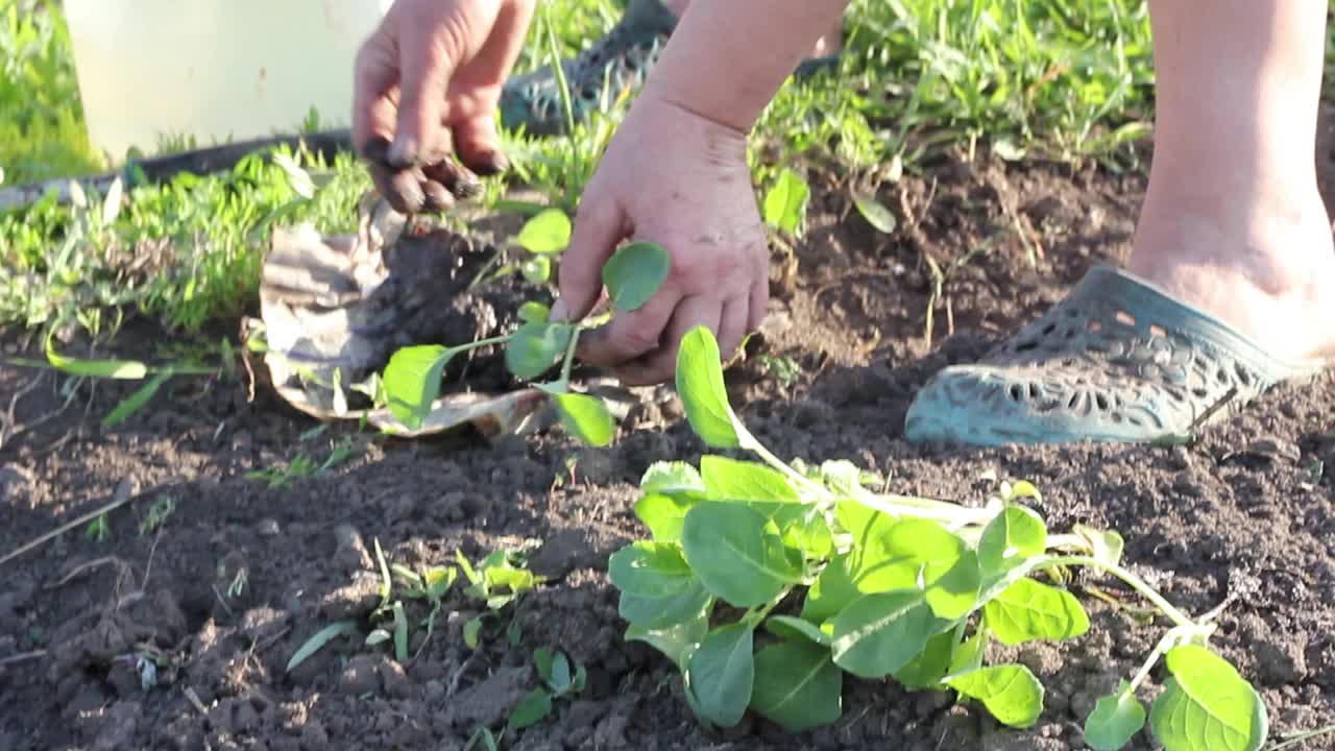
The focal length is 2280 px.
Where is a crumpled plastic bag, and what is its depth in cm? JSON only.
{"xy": [363, 324], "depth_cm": 126.4}
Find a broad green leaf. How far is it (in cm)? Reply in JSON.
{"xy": [919, 564], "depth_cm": 86.2}
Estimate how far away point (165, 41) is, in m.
1.631
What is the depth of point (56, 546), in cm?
108.5
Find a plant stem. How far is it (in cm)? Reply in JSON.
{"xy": [1131, 583], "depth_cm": 90.5}
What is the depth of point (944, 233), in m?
1.395
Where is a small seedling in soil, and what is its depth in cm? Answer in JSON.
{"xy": [534, 341], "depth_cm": 107.4}
